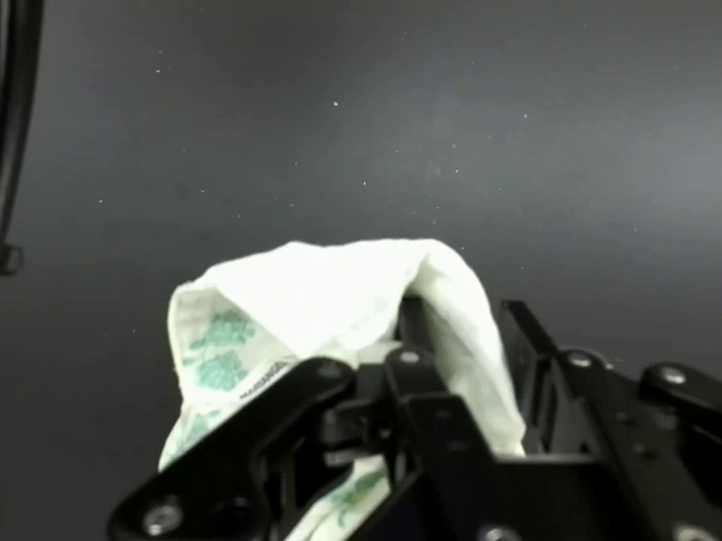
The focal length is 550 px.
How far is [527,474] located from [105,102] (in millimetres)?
366

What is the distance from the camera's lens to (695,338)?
43.9 centimetres

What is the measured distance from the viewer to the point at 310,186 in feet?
1.270

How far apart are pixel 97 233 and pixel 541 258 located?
0.314 metres

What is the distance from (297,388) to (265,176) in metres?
0.288

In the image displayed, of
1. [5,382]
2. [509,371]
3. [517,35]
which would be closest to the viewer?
[509,371]

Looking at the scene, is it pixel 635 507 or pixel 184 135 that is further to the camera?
pixel 184 135

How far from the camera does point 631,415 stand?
0.099 meters

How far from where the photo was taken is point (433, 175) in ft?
1.322

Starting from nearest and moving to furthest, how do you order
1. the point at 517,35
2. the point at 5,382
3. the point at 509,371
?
the point at 509,371
the point at 5,382
the point at 517,35

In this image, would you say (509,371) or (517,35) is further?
(517,35)

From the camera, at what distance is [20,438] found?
0.352 m

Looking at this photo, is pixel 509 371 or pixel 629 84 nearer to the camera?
pixel 509 371

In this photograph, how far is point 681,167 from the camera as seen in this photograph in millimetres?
439

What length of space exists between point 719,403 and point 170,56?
0.371 m

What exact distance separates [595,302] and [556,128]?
0.448 ft

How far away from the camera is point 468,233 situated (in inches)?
16.03

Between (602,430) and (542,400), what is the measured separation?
0.141 ft

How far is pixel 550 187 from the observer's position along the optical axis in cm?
41.9

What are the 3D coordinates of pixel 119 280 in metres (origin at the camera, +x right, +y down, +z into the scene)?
(-0.159, 0.007, 0.364)

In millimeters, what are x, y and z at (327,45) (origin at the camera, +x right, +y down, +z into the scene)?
(-24, -159, 391)

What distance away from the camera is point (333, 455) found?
11.9 centimetres

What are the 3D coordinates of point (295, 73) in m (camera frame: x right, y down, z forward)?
(-0.045, -0.138, 0.387)
